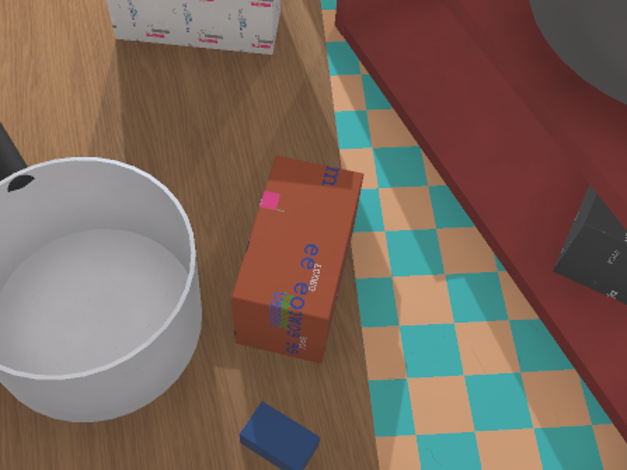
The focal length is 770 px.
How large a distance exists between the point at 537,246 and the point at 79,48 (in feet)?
1.497

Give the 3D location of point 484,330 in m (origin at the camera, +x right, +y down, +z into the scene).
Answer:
(0.132, 0.074, 0.604)

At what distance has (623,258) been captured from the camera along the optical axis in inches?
22.22

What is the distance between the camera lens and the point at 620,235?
0.552 m

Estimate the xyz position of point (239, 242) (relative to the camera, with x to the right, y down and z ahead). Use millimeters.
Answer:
(-61, 6, 633)

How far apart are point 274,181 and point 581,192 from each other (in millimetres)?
266

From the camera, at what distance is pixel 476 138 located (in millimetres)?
681

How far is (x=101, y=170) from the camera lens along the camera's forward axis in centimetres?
56.1

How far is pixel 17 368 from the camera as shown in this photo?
22.17 inches

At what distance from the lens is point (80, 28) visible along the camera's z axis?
2.449 feet

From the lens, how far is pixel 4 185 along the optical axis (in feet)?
1.774

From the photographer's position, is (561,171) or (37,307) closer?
(37,307)

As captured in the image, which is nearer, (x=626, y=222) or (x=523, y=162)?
(x=626, y=222)

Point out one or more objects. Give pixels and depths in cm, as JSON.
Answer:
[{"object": "block", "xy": [279, 439], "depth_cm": 52.9}, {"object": "box", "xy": [296, 258], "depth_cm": 53.6}, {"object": "pot", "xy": [65, 268], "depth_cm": 60.8}]

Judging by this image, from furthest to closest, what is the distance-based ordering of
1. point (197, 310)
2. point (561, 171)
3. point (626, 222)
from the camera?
point (561, 171) > point (197, 310) > point (626, 222)

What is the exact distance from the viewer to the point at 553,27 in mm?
517

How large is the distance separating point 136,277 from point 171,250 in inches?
1.38

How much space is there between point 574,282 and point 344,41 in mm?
316
